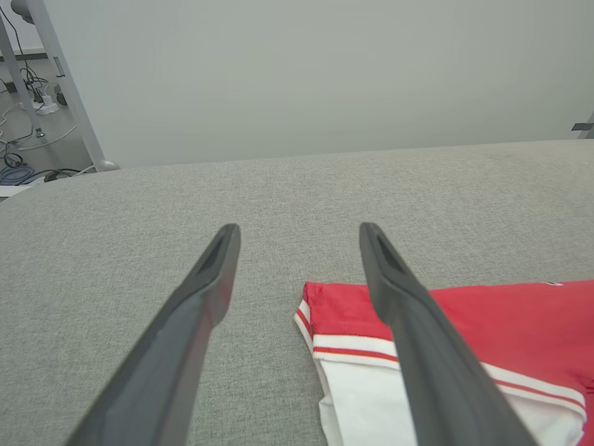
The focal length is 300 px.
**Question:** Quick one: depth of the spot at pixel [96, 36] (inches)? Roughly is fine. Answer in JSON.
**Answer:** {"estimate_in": 19}

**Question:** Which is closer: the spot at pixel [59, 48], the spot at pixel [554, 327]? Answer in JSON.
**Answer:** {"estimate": "spot at pixel [554, 327]"}

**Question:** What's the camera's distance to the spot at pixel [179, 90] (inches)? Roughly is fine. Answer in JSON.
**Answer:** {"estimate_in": 22}

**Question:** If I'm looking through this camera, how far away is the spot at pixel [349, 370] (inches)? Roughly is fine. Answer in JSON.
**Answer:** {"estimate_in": 8}

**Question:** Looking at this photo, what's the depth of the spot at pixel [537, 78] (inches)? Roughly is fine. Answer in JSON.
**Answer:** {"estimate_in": 26}

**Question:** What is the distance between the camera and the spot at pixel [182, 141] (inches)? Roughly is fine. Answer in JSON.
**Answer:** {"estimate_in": 25}

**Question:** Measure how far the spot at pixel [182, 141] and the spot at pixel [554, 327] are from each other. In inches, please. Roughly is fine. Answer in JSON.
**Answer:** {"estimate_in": 26}

